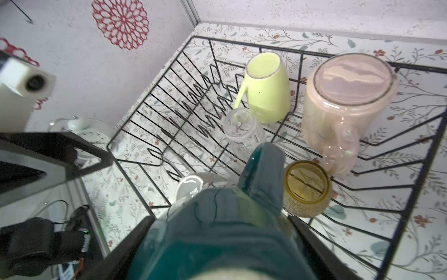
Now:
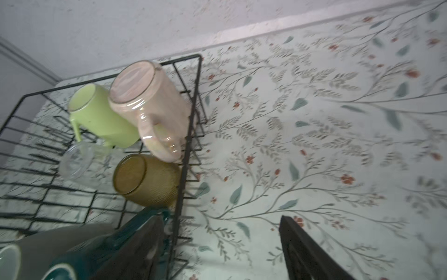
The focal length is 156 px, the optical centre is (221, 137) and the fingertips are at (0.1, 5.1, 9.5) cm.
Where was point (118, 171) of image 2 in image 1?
[291, 170]
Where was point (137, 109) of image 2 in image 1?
[344, 116]
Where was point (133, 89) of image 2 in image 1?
[352, 90]
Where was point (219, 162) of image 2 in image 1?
[369, 197]
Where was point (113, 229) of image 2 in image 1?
[229, 185]
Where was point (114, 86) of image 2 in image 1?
[322, 75]
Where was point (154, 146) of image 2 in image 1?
[339, 159]
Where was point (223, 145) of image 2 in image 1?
[382, 180]
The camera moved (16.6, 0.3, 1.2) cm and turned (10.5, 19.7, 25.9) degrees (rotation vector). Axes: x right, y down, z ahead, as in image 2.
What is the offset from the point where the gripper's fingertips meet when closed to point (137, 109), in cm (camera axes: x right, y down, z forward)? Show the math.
Match in image 1: (344, 116)
Lens distortion: small
Without the rotation = (344, 116) rotated by (-10.5, -19.7, -25.9) degrees = (262, 114)
Disparity in x = 262 − 137 = 125 px
Pixels from centre = 262 − 221 = 41 px
Depth = (focal length × move right − pixels from centre × move ahead) ÷ disparity = (156 × 16.6 − 41 × 1.2) ÷ 125 = (2589.6 − 49.2) ÷ 125 = 2540.4 ÷ 125 = 20.3 cm
Right of the camera ≈ -10.9 cm
Down from the camera ≈ -3.3 cm
From the fingertips = (right, down, depth) − fingertips = (-10.9, -3.3, 20.3) − (0.1, 5.1, 9.5) = (-11.0, -8.4, 10.8) cm
Would closing now pinch that exact spot? no
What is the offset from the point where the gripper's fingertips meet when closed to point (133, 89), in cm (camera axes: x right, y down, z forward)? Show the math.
Match in image 1: (352, 90)
Lens distortion: small
Without the rotation = (352, 90) rotated by (-10.5, -19.7, -25.9) degrees = (257, 94)
Disparity in x = 257 − 133 = 124 px
Pixels from centre = 257 − 221 = 36 px
Depth = (focal length × move right − pixels from centre × move ahead) ÷ disparity = (156 × 16.6 − 36 × 1.2) ÷ 124 = (2589.6 − 43.2) ÷ 124 = 2546.4 ÷ 124 = 20.5 cm
Right of the camera ≈ -11.6 cm
Down from the camera ≈ -5.9 cm
From the fingertips = (right, down, depth) − fingertips = (-11.6, -5.9, 20.5) − (0.1, 5.1, 9.5) = (-11.7, -11.0, 11.0) cm
Would closing now pinch that exact spot? no
